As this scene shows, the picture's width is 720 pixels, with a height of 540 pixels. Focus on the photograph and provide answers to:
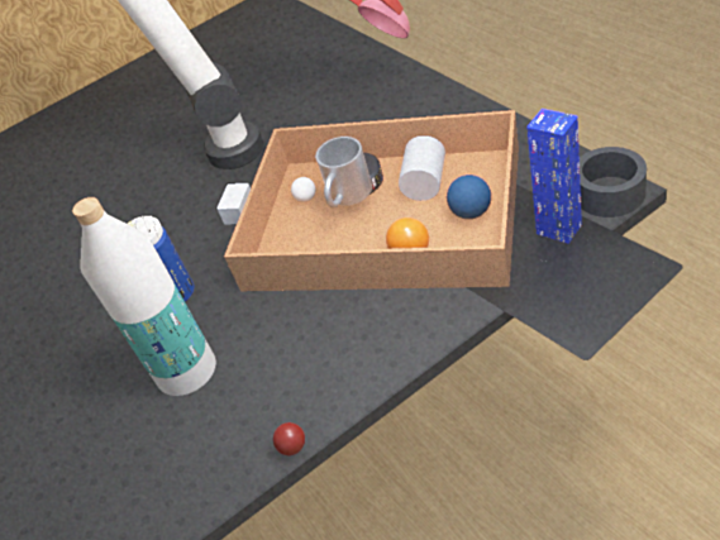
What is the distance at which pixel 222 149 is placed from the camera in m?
1.43

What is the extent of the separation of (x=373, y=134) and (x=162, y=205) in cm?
39.3

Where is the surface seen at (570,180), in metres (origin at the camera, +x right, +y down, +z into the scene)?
(0.278, -0.119, 1.074)

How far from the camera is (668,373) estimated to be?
2.03 m

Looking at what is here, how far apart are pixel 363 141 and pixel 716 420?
3.805ft

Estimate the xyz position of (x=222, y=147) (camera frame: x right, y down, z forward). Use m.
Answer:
(-0.245, -0.218, 1.438)

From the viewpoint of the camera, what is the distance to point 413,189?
1.25m

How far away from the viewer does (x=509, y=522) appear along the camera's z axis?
185.3 cm

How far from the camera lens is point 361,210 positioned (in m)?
1.29

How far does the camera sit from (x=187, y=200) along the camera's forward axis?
4.631 feet

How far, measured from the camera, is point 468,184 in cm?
117.4

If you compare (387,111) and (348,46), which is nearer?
(387,111)

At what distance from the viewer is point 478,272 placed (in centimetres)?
110.3

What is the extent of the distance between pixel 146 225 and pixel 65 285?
0.26 metres

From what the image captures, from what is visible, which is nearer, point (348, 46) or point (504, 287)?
point (504, 287)

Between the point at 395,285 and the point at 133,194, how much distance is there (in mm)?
575

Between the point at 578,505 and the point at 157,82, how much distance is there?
132.2 cm

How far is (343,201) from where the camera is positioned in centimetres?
124.6

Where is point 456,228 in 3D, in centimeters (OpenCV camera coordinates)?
(14.3, -6.2, 121.1)

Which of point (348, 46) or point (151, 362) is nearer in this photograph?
point (151, 362)

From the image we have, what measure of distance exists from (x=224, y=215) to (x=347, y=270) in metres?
0.29

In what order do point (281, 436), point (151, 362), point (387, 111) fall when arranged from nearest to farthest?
1. point (281, 436)
2. point (151, 362)
3. point (387, 111)

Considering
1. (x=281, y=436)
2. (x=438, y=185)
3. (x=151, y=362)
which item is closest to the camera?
(x=281, y=436)
